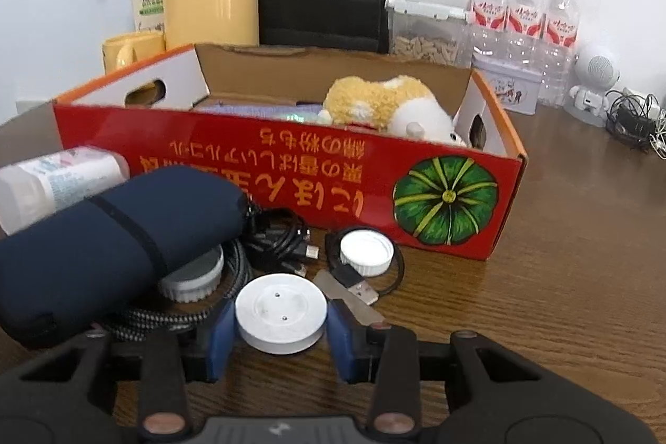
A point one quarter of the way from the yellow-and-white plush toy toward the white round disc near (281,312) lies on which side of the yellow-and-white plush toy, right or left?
left

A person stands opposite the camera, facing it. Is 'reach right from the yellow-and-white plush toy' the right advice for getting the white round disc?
yes

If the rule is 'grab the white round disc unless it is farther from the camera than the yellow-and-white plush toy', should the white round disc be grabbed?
yes

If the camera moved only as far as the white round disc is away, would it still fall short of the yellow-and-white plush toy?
yes

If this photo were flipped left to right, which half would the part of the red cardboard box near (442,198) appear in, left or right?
left

